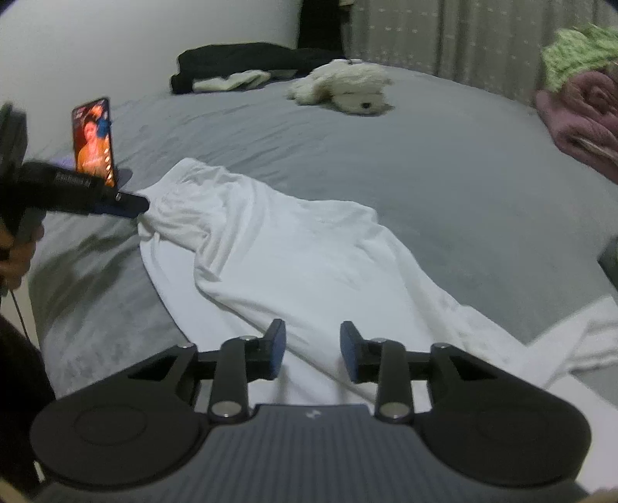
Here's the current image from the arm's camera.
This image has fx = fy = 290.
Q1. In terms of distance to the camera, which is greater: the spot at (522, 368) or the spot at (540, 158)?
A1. The spot at (540, 158).

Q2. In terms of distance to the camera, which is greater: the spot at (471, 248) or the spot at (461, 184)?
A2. The spot at (461, 184).

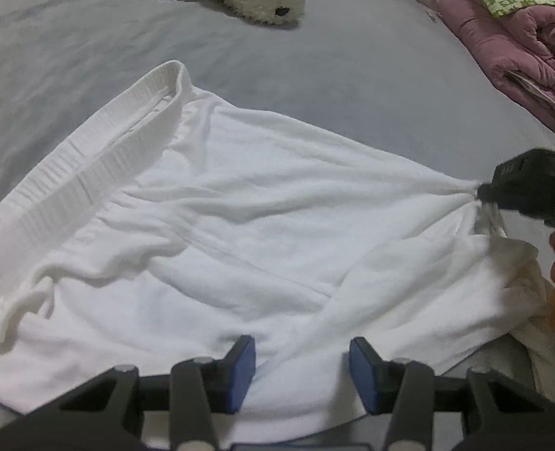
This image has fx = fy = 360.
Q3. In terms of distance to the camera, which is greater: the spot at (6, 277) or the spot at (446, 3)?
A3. The spot at (446, 3).

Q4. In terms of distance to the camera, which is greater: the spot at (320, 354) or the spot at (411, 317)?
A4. The spot at (411, 317).

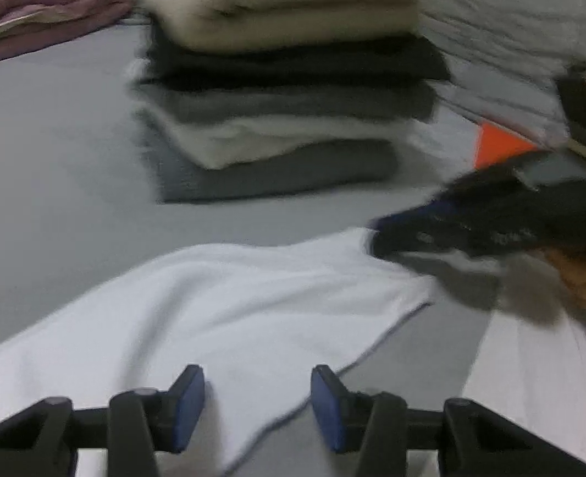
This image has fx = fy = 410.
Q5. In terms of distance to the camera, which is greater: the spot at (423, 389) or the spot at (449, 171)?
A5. The spot at (449, 171).

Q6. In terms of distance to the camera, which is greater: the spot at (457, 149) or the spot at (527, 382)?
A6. The spot at (457, 149).

